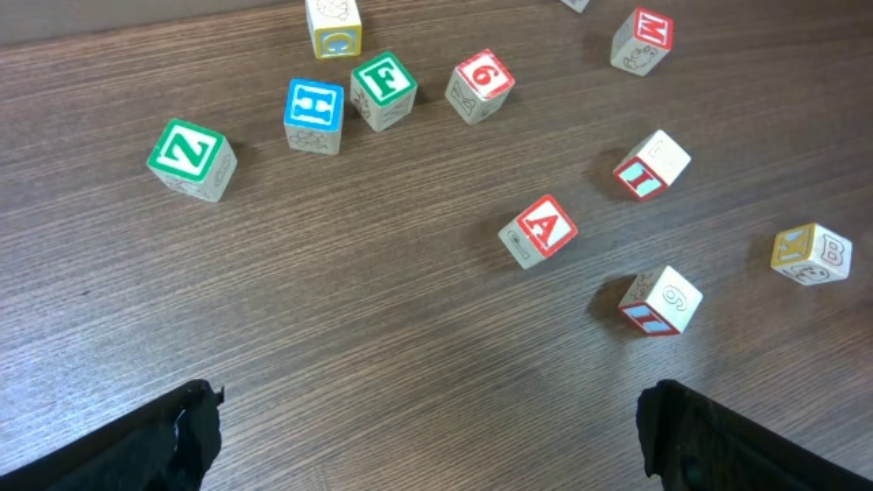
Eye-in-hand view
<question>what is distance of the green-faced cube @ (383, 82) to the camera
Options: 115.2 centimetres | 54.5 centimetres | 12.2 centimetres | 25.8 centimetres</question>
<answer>25.8 centimetres</answer>
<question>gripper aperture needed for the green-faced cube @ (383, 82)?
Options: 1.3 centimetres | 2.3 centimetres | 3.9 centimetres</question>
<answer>3.9 centimetres</answer>
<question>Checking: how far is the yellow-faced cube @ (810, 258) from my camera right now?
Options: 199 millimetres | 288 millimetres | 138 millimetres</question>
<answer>288 millimetres</answer>
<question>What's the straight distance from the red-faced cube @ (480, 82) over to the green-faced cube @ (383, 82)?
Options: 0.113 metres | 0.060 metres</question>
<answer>0.060 metres</answer>
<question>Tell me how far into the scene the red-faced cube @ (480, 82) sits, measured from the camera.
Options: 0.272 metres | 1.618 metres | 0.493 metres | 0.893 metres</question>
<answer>0.272 metres</answer>
